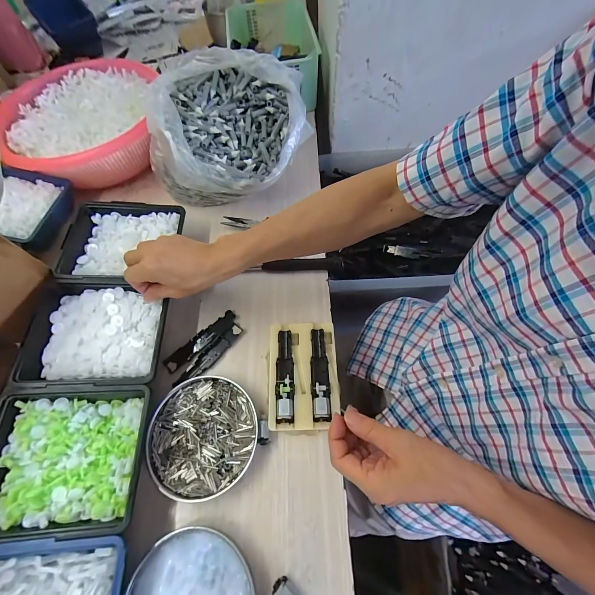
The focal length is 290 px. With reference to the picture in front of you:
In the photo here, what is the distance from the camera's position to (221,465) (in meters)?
0.338

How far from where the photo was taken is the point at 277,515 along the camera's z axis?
332 mm

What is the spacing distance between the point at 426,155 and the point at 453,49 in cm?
43.7

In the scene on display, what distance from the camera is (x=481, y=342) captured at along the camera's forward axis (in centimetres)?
34.3

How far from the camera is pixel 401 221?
34.5cm

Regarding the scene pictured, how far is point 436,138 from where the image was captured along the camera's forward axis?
290mm

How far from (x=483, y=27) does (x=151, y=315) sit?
73.7 centimetres

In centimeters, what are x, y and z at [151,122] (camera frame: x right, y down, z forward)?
(-22.6, -27.1, 44.6)

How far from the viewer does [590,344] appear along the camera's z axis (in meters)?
0.199

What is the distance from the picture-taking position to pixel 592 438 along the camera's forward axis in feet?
0.741

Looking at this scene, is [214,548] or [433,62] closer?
[214,548]

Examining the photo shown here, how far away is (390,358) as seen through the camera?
482 millimetres

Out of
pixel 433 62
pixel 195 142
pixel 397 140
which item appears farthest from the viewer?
pixel 397 140

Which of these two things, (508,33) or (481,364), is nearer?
(481,364)

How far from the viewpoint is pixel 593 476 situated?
0.223 meters

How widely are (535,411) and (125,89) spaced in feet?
2.838

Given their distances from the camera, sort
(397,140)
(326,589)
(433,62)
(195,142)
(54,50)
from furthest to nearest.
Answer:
(54,50) > (397,140) > (433,62) > (195,142) > (326,589)

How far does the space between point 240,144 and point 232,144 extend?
16 mm

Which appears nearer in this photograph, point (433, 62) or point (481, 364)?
point (481, 364)

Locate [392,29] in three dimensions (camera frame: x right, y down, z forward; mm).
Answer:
(165, -468, 503)

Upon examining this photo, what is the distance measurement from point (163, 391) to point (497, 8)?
0.811 metres

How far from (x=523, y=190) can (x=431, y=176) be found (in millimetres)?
79

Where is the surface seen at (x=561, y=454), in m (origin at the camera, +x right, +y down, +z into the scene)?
(0.223, 0.133, 0.243)
